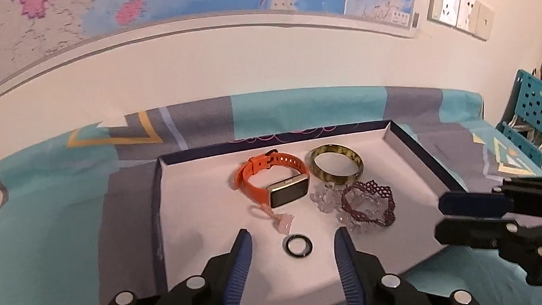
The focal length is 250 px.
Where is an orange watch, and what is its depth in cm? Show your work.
Location: (288, 190)
Endpoints: (241, 166), (307, 191)
Apparent size = sqrt((307 - 241)**2 + (191 - 166)**2) = 71 px
Actual size ~ 7.0 cm
Distance = focal length * actual size / apparent size = 250 * 7.0 / 71 = 24.6 cm
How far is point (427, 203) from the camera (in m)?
0.250
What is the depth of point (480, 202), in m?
0.138
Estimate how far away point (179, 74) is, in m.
0.271
